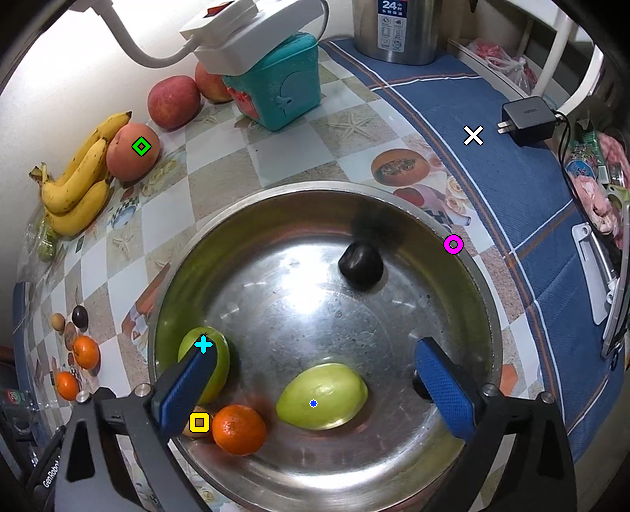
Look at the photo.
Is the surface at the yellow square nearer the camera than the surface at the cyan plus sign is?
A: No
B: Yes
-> A: No
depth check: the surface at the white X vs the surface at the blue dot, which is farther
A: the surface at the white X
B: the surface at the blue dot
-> A: the surface at the white X
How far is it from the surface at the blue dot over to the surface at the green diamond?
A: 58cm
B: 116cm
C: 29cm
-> C: 29cm
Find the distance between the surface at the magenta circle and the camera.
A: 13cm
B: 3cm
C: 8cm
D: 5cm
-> A: 13cm
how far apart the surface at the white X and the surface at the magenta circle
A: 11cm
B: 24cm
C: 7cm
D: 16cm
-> D: 16cm
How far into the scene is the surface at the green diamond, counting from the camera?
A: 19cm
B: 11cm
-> A: 19cm
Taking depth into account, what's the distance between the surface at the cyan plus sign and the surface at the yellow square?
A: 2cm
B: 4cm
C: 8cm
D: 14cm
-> C: 8cm
